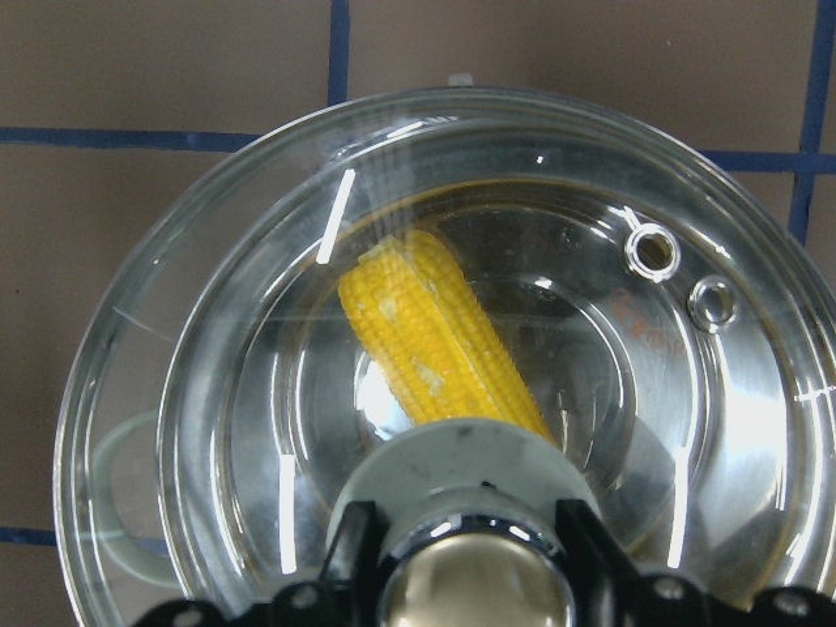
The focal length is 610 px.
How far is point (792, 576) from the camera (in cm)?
20.4
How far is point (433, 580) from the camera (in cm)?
12.7
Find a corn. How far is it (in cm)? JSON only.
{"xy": [431, 338], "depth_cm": 24.0}
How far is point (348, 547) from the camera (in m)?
0.13
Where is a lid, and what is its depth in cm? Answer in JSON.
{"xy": [197, 354], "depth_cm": 21.3}
